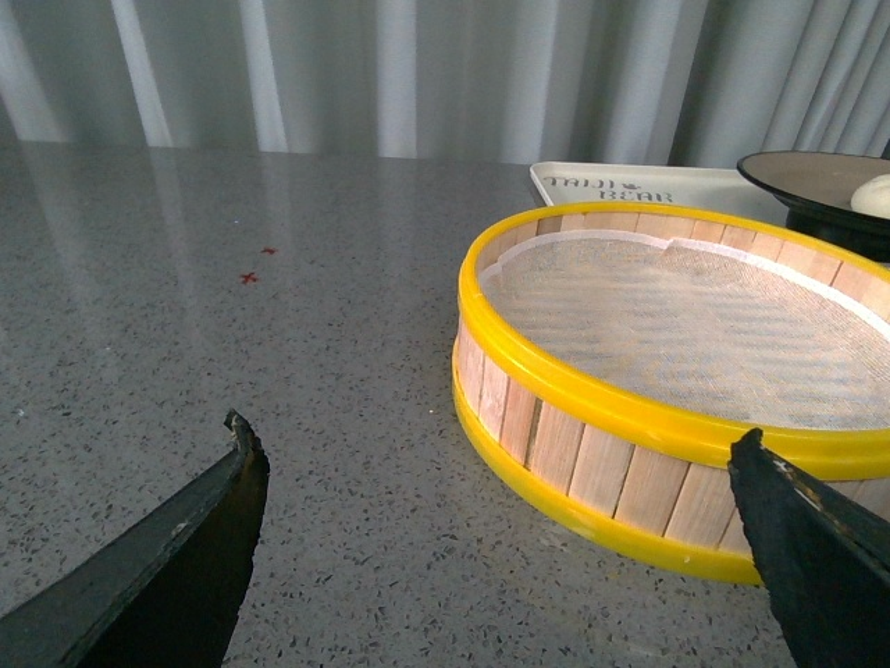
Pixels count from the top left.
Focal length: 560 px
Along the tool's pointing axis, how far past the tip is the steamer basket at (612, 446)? ~7cm
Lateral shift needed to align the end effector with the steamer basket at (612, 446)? right by 5cm
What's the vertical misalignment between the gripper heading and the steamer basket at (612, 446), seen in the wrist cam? down by 6cm
